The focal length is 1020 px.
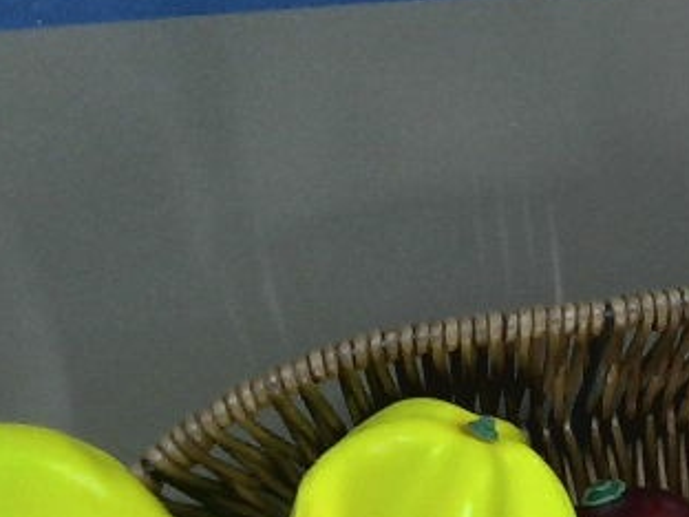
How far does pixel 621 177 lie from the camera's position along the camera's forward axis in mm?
259

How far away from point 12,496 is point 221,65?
121 millimetres

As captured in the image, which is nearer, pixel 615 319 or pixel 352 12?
pixel 615 319

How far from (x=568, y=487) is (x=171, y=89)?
0.140 m

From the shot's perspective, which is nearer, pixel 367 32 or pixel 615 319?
pixel 615 319

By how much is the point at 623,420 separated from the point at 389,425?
0.256 feet

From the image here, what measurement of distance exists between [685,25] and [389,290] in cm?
10.2

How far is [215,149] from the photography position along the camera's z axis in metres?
0.257

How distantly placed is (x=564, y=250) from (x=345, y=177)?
0.194 feet

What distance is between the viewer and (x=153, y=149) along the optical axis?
0.841 feet

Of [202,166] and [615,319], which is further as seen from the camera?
[202,166]

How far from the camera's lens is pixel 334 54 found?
0.256 meters

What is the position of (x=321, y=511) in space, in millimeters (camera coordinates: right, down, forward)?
(-5, 50, 201)

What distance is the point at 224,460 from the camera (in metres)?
0.228

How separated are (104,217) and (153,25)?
0.048 meters

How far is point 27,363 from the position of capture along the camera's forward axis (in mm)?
258

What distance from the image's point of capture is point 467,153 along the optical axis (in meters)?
0.258

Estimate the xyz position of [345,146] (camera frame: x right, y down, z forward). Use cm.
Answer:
(0.0, -2.8, 25.7)

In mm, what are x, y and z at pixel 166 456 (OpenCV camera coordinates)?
(-37, 42, 216)

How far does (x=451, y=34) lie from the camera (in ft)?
0.842

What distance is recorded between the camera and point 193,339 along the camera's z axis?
259 mm
